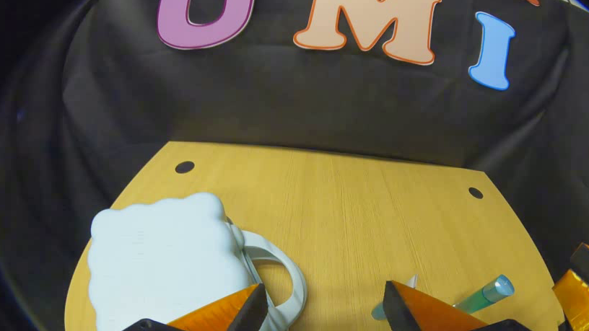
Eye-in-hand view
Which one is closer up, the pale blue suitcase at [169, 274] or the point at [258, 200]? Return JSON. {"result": "pale blue suitcase at [169, 274]"}
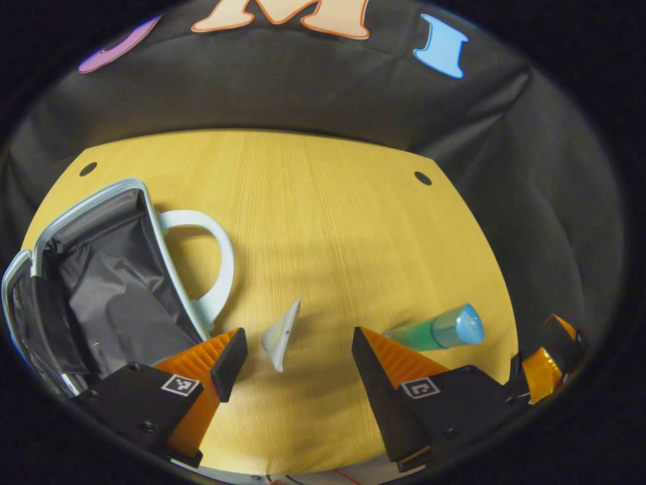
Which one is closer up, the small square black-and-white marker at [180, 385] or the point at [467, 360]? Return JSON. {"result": "small square black-and-white marker at [180, 385]"}
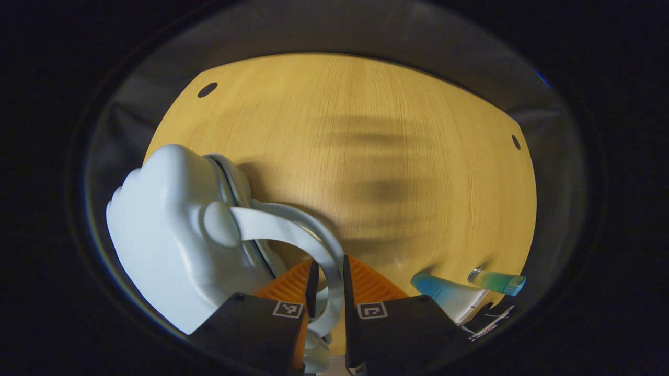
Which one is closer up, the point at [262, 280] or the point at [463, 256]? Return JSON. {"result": "point at [262, 280]"}
